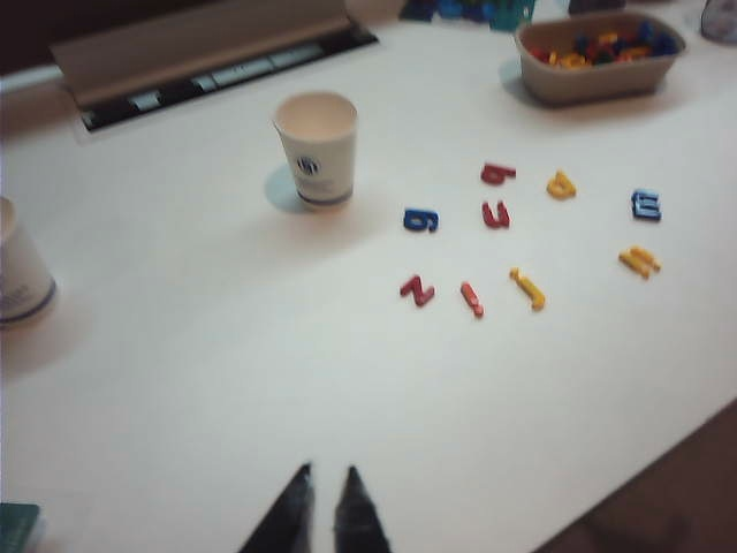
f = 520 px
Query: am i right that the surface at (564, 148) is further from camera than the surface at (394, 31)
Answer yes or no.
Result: No.
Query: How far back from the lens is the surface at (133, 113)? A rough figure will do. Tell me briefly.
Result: Somewhere near 59 centimetres.
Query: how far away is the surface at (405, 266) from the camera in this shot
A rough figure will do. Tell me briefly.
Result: Maybe 45 centimetres.
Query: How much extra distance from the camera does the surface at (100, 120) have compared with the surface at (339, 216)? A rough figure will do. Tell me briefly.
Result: The surface at (100, 120) sits 10 centimetres further back.
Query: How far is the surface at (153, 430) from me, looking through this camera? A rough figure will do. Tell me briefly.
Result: It's roughly 36 centimetres from the lens.
